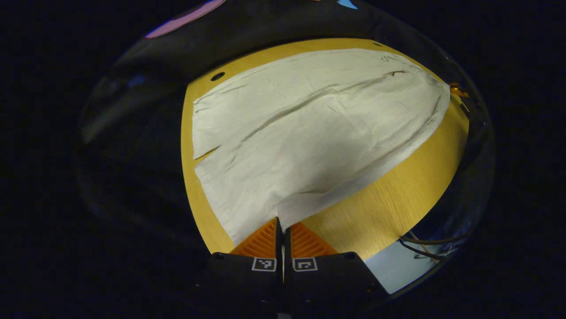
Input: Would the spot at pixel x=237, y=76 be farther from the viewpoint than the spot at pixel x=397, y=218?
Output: Yes
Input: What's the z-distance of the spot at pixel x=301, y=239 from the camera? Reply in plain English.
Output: 96 millimeters.
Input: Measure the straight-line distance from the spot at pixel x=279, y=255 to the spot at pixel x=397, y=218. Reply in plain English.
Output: ~176 millimeters
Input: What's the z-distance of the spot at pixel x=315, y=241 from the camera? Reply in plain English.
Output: I'd estimate 91 millimeters.
